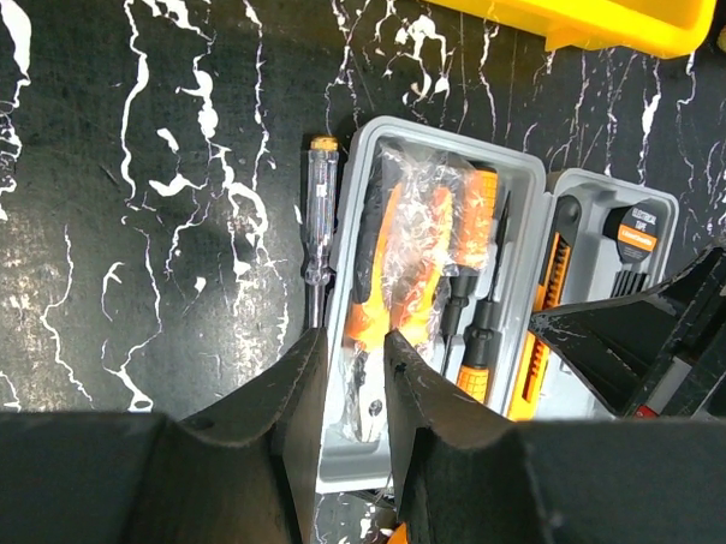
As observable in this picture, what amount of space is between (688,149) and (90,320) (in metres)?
0.42

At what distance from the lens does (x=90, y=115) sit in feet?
0.64

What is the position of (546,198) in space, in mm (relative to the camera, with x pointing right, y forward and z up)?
(109, 278, 43)

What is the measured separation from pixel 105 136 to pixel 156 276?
0.07m

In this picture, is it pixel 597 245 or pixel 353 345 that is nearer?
pixel 353 345

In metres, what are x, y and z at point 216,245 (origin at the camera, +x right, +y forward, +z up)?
(-0.071, 0.227, 0.013)

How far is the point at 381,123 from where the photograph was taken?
225 millimetres

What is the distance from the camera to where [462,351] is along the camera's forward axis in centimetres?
28.1

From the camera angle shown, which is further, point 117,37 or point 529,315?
point 529,315

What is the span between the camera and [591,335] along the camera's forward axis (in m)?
0.26

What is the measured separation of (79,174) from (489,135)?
216 millimetres

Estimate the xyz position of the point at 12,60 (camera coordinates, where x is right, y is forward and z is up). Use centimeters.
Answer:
(-13.7, 18.2, 8.3)

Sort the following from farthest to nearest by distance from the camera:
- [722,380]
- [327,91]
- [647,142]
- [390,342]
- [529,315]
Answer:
[647,142] > [529,315] > [327,91] > [722,380] > [390,342]

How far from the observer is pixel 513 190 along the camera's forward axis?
10.94 inches

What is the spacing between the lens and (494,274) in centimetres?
28.3

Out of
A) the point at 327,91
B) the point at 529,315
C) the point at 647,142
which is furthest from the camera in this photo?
the point at 647,142

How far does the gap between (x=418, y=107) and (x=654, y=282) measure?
0.726 feet

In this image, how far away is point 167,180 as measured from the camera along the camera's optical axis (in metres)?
0.21

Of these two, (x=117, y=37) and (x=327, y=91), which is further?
(x=327, y=91)

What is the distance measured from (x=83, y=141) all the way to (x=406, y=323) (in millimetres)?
173

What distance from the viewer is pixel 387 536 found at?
308 millimetres

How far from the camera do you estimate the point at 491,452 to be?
0.04 meters

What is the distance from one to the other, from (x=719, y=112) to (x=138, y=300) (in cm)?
43.0
